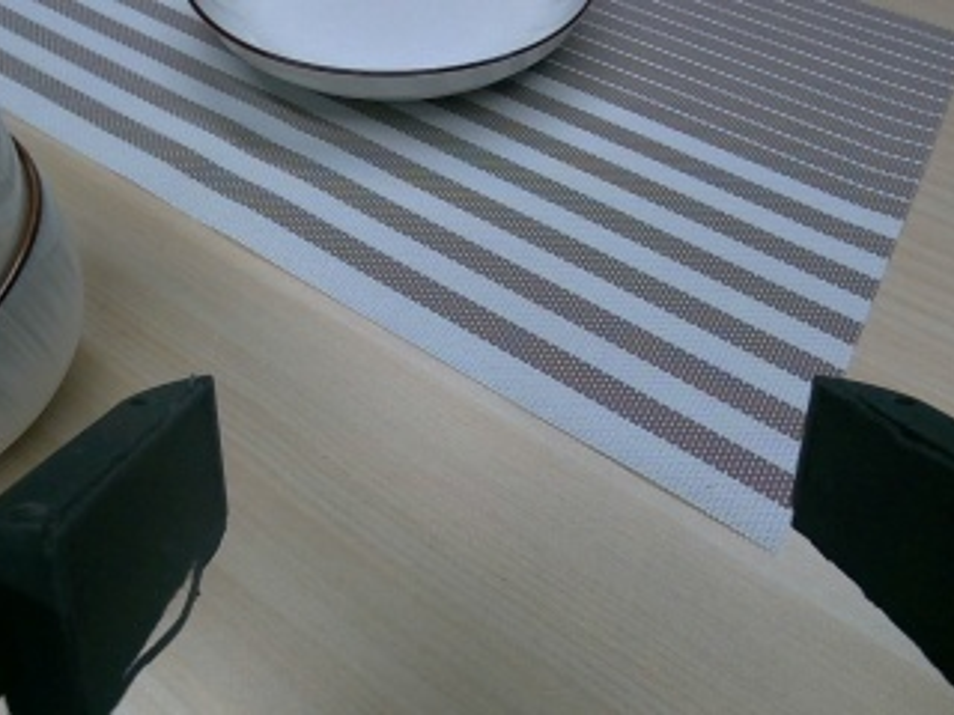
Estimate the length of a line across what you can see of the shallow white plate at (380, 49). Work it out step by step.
Real size ≈ 12.5 cm
Edge pixels: (231, 49), (553, 49)
Size in pixels = 553 - 231 = 322 px
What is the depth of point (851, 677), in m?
0.163
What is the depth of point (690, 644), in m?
0.166
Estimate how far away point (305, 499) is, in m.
0.184
